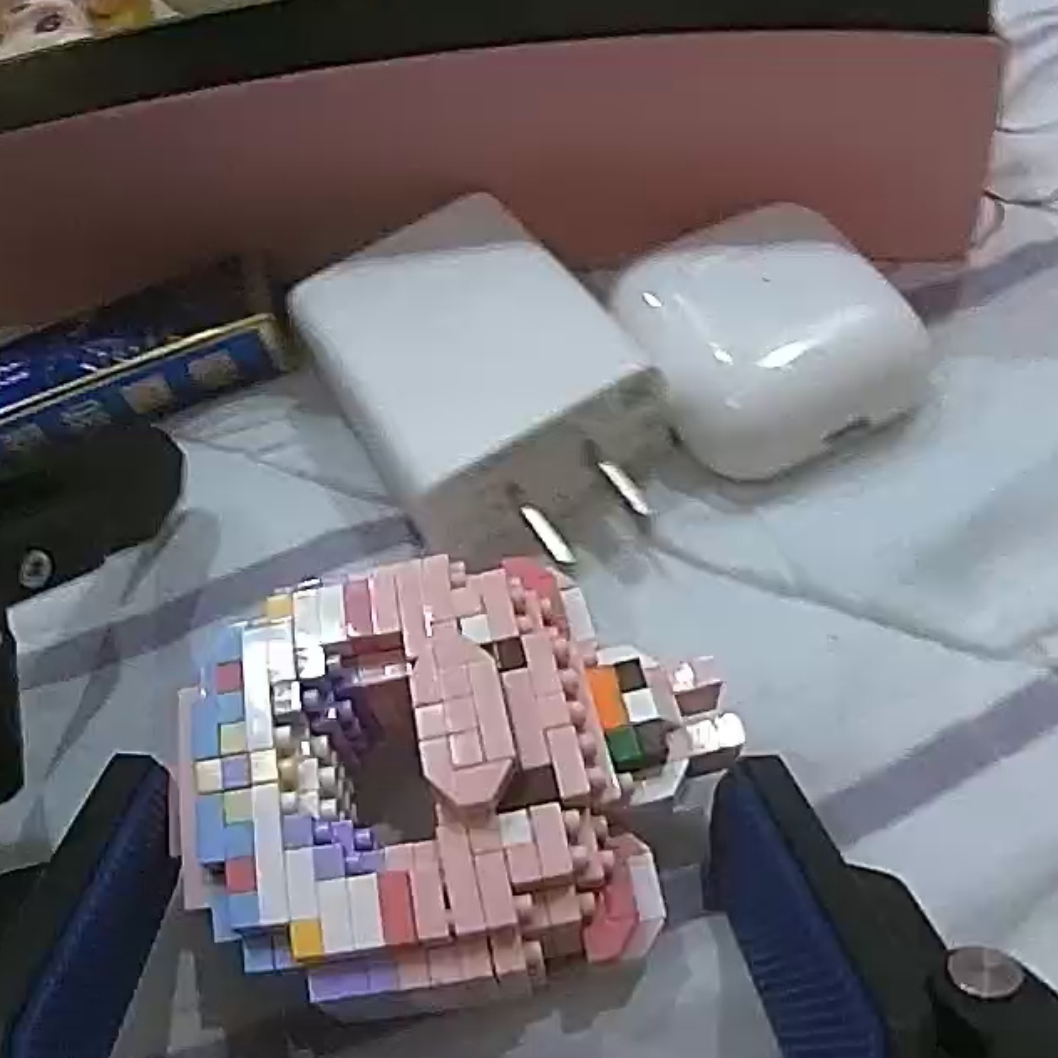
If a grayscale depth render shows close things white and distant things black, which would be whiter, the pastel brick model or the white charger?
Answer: The pastel brick model.
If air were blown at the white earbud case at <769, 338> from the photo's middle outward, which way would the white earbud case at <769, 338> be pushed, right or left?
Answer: Right.
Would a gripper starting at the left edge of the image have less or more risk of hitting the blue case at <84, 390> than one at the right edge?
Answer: More.
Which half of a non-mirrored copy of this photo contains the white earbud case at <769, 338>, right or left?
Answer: Right.
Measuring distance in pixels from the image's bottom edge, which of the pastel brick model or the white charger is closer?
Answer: The pastel brick model.
